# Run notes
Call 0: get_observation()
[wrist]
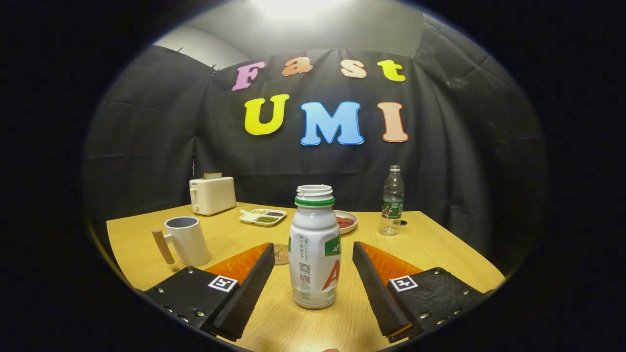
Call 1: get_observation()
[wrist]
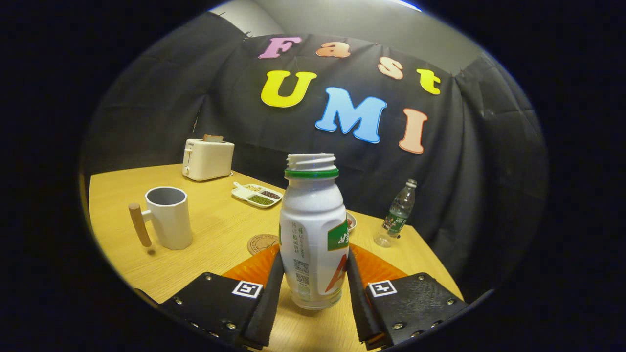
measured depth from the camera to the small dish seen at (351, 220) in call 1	49.8 centimetres
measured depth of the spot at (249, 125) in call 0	90.8 centimetres
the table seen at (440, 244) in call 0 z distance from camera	29.1 centimetres
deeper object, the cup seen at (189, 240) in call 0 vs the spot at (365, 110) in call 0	the spot at (365, 110) in call 0
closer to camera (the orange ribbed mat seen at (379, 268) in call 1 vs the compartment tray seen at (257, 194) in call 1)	the orange ribbed mat
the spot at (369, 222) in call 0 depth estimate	52.4 centimetres
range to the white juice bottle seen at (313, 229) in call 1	9.3 centimetres
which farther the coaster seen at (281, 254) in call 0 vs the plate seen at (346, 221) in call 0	the plate
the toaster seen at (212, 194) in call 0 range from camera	59.3 centimetres
